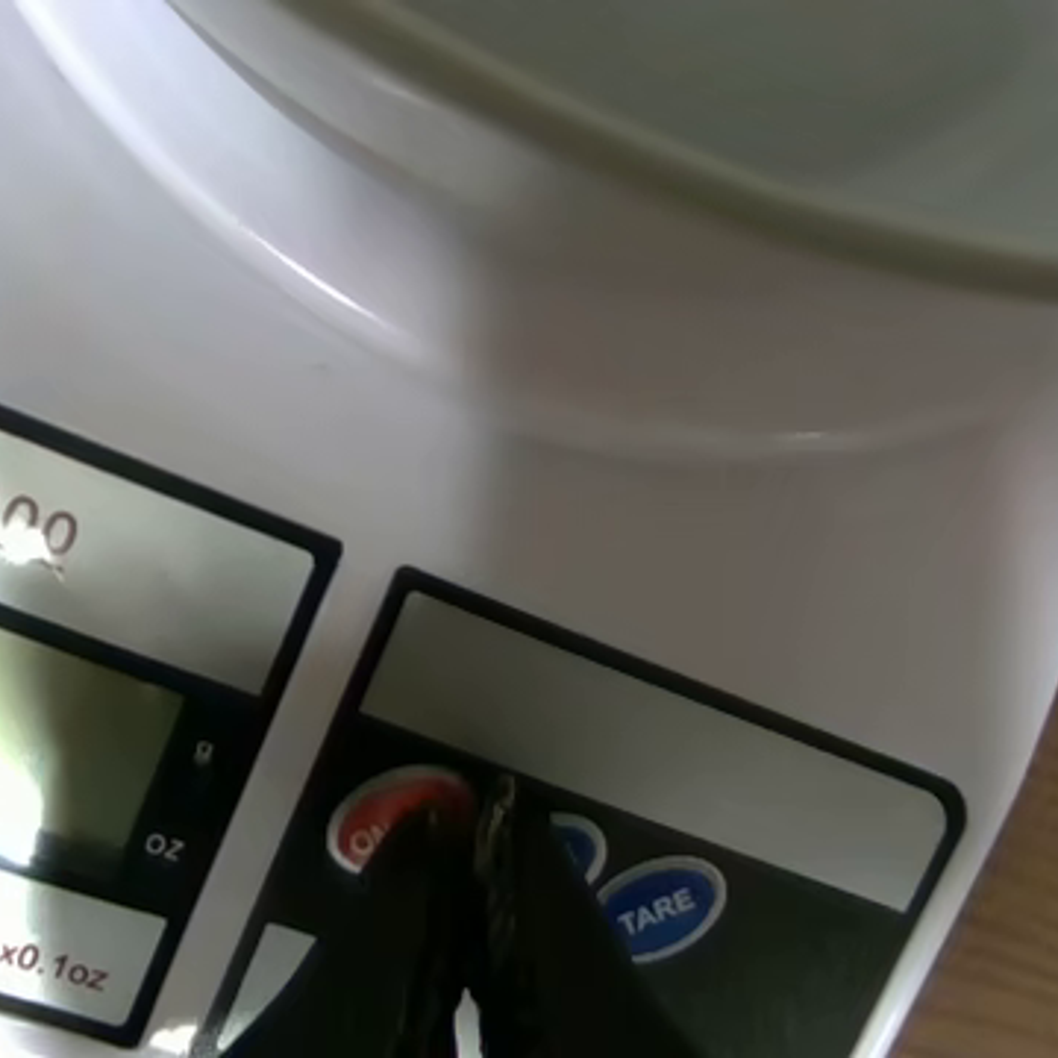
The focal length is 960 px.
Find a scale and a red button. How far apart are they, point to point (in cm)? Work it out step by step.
Scale: pixel (216, 456), depth ≈ 8.8 cm
Red button: pixel (418, 783), depth ≈ 9.5 cm
Offset in the image plane ≈ 3.7 cm
Depth offset = 9.5 - 8.8 = 0.7 cm
Distance = √(offset in the image plane² + depth offset²) = √(3.7² + 0.7²) = 3.8 cm
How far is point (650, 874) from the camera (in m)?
0.10
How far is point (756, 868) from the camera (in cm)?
10.1
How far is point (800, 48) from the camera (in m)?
0.10
